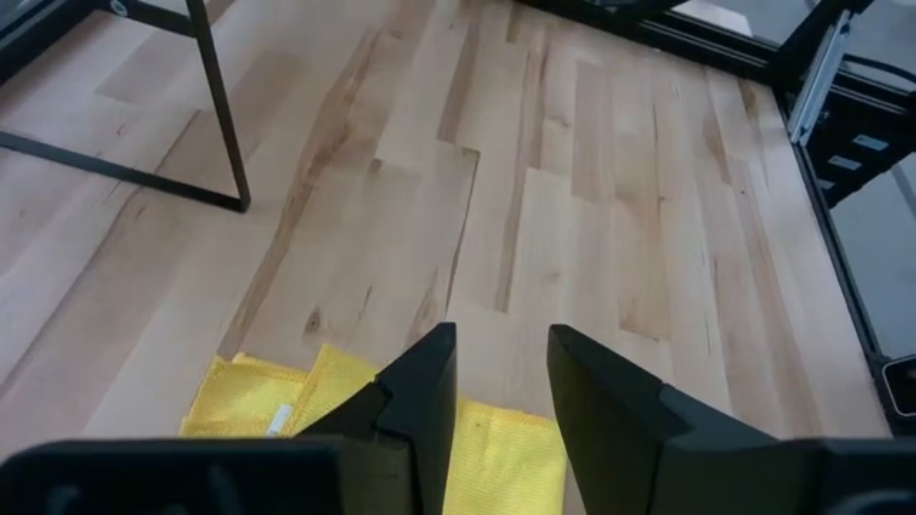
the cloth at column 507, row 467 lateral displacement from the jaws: Right: 16 mm
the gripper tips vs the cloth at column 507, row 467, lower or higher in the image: Higher
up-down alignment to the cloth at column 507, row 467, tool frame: Down: 152 mm
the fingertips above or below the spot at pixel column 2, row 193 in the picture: Below
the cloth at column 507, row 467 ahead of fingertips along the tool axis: 120 mm
